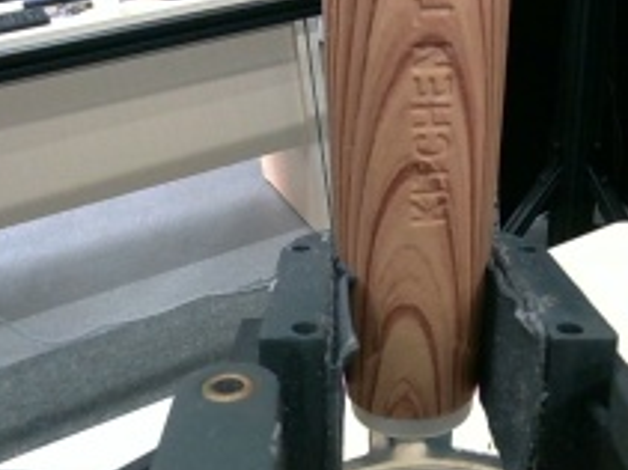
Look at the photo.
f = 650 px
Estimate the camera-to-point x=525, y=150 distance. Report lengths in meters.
Around 1.52 meters.
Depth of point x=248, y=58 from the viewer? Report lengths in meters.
It's 1.57 meters away.
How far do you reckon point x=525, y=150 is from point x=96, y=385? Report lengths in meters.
Looks like 1.14 meters.
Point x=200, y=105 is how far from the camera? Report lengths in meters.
I'd say 1.57 meters.
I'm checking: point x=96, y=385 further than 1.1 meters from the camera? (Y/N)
Y.
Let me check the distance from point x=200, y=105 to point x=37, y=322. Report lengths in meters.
Approximately 0.73 meters.
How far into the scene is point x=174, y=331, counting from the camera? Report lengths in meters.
I'd say 1.64 meters.
